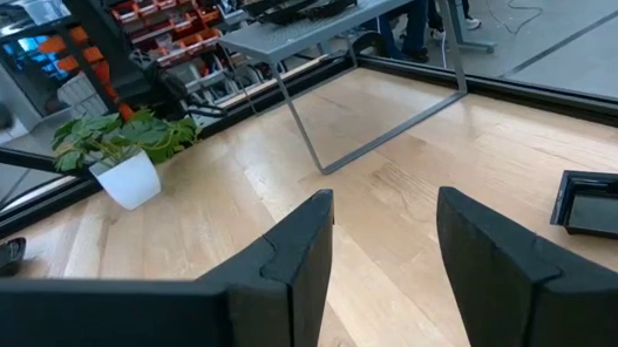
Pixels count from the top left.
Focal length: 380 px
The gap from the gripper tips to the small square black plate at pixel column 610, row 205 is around 239 millimeters.
